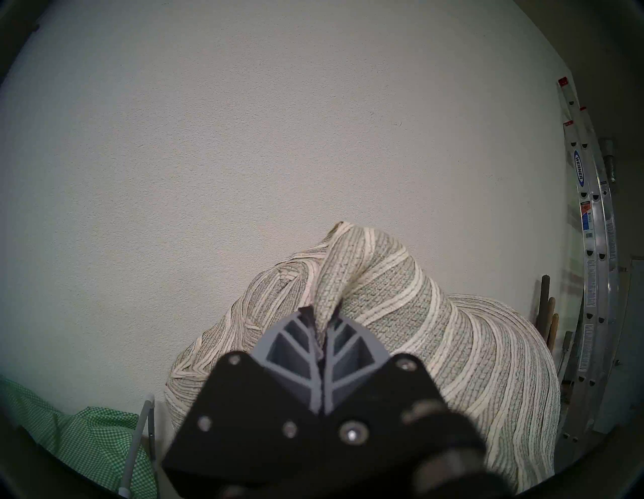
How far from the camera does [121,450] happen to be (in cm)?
33.6

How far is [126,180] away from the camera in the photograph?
426mm

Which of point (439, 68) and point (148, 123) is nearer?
point (148, 123)

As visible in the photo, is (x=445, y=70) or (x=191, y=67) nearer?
(x=191, y=67)

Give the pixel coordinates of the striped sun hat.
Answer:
(400, 313)

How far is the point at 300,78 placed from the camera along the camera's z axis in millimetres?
548

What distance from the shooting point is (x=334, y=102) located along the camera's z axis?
0.579 metres

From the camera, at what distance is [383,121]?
627 mm

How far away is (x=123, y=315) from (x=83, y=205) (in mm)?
227

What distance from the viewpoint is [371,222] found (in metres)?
0.617

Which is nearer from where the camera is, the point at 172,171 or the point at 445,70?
the point at 172,171

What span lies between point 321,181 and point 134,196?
389 millimetres

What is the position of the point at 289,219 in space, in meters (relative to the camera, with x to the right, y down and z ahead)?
(-0.064, -0.057, 0.544)

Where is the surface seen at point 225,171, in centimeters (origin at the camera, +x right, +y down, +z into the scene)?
(-19.2, -15.2, 49.4)

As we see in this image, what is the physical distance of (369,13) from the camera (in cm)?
61.3

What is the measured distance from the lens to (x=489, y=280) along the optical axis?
0.786m

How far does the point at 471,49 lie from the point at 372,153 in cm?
69.9

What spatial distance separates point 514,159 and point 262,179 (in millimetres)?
965
